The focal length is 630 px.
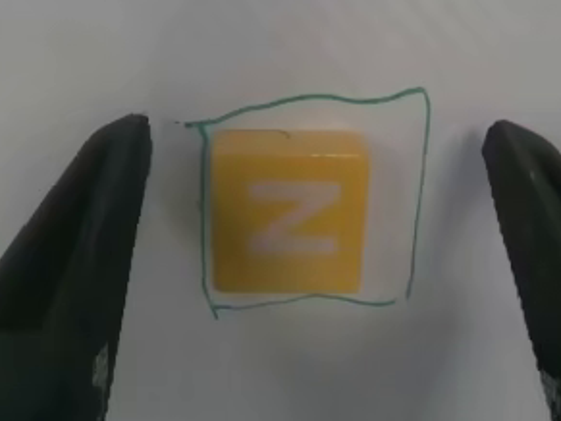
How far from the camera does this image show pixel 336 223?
13.8 centimetres

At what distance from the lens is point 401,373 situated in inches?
6.31

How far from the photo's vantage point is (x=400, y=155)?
13.6cm

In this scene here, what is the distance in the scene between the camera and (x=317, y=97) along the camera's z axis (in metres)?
0.130

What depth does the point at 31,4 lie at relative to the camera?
0.118 metres

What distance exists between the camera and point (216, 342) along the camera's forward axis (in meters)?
0.153

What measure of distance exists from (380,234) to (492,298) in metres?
0.033

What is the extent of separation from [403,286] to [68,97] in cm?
8.7

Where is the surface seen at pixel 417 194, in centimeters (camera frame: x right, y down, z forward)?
(3.0, -0.4, 14.0)

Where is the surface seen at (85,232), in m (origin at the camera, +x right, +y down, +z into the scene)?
(-0.028, 0.003, 0.091)

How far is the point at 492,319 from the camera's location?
0.155 metres

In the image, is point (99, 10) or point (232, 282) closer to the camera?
point (99, 10)

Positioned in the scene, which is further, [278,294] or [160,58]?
[278,294]

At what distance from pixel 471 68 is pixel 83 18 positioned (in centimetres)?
7.9

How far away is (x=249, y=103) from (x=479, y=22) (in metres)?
0.049

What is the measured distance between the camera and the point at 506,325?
15.6 cm

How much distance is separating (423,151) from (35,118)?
82 millimetres

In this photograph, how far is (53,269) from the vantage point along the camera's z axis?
0.286 ft

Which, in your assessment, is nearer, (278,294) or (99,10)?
(99,10)

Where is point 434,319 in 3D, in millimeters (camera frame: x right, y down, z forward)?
(37, 26, 154)

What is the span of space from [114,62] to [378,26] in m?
0.054
